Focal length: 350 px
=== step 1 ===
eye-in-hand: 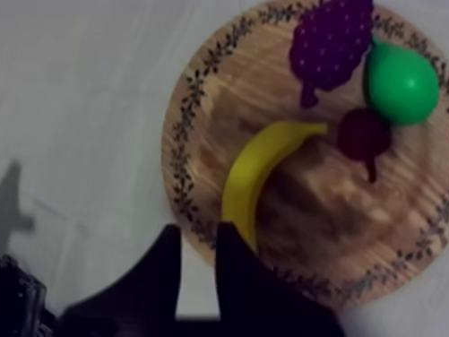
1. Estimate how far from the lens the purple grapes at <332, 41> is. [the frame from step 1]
10.6 inches
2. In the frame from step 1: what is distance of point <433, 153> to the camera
10.8 inches
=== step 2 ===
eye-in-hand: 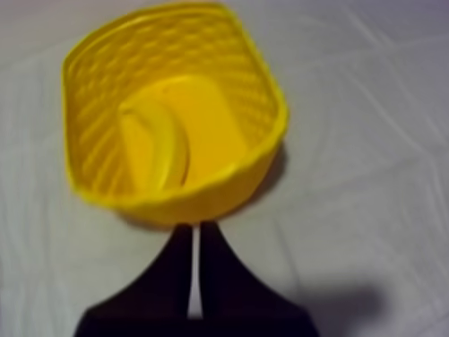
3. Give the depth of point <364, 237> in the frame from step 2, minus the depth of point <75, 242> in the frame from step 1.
-3.3 inches
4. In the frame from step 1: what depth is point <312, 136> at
12.5 inches
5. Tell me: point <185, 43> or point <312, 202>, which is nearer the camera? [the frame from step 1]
point <312, 202>
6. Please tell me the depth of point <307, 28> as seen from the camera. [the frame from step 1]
10.9 inches
